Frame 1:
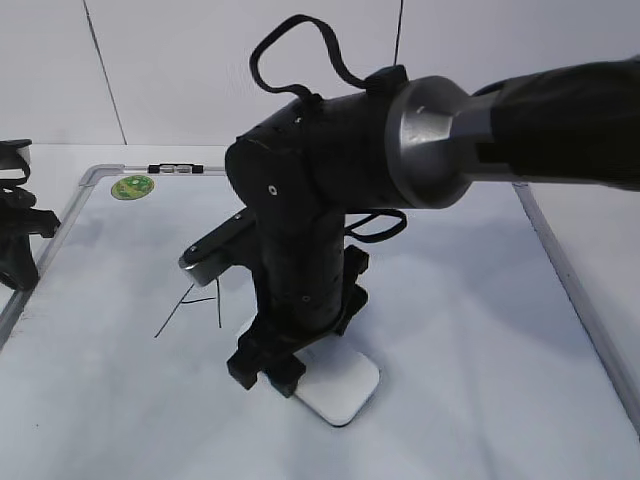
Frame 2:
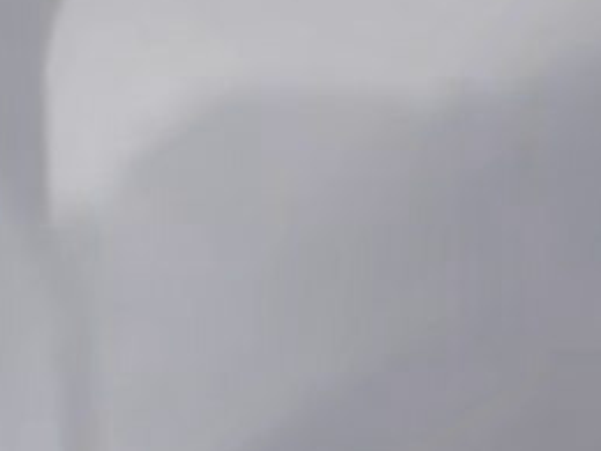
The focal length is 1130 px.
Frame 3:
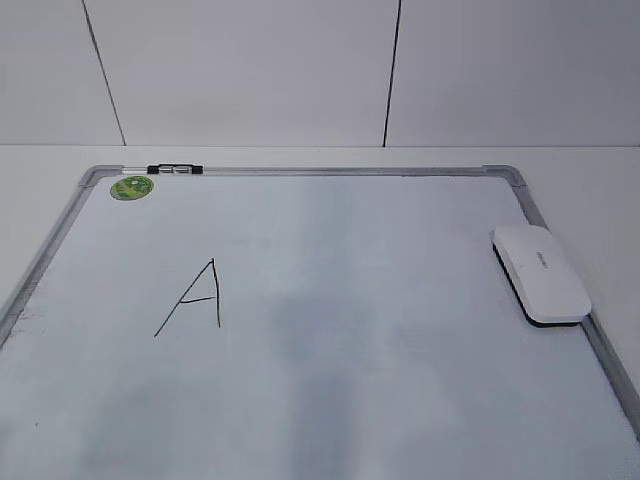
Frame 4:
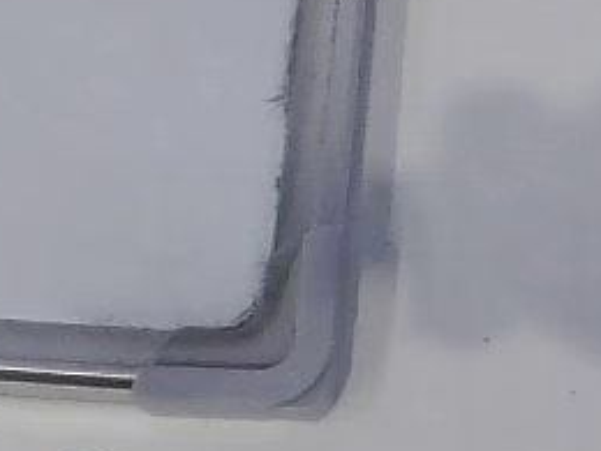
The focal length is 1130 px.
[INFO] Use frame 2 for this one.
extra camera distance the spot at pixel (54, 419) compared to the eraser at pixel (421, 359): 6 cm
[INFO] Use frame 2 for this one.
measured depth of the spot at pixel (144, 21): 9 cm
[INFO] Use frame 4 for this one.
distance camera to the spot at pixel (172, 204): 31 cm
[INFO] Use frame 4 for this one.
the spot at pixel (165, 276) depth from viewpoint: 30 cm
